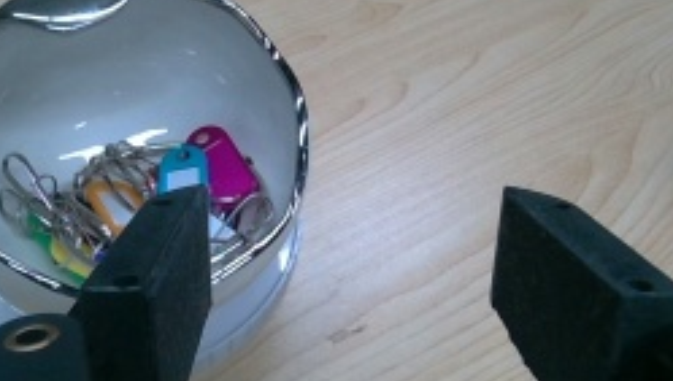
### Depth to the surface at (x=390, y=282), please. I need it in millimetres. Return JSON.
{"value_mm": 285}

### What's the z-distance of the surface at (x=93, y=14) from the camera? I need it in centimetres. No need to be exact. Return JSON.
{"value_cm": 19}

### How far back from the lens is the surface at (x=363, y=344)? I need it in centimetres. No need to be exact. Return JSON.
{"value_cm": 26}

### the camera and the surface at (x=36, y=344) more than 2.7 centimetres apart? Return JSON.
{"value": true}

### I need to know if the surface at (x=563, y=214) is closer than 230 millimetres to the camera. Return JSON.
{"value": true}

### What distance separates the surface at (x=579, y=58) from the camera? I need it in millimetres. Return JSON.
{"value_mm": 412}

